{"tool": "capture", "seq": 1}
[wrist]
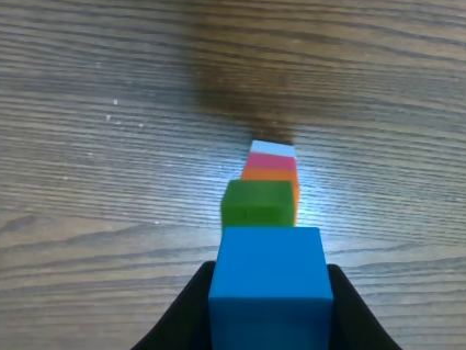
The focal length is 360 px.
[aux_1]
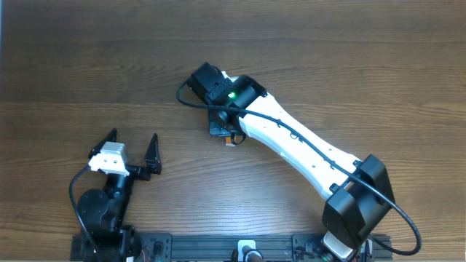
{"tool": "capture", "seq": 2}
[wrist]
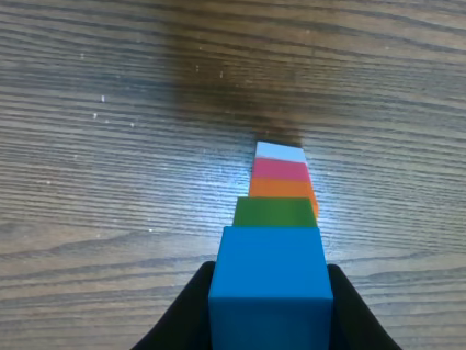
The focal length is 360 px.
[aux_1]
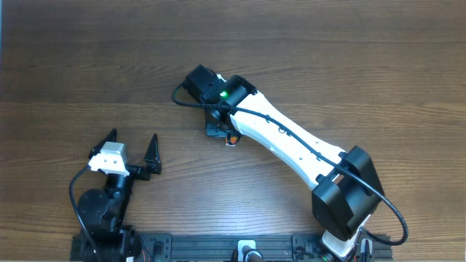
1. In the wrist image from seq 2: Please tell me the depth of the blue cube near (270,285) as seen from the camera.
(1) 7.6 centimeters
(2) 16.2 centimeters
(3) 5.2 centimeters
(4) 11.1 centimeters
1
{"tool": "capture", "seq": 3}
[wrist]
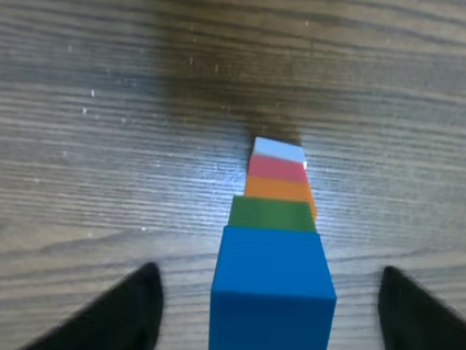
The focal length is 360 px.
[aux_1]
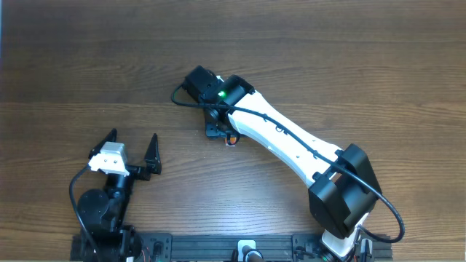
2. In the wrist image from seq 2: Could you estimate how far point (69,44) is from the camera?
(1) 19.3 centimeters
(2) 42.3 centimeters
1
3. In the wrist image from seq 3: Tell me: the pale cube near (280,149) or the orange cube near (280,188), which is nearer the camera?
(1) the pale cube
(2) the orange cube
2
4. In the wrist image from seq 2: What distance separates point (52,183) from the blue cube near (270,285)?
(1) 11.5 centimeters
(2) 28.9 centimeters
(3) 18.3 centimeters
3
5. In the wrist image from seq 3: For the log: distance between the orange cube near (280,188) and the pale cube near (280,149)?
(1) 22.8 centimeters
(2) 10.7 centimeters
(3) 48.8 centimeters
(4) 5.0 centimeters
4
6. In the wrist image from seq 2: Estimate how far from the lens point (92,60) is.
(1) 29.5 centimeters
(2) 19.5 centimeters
2
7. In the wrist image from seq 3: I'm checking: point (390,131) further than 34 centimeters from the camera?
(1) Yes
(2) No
2
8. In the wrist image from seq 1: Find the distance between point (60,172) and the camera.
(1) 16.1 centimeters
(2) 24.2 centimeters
2
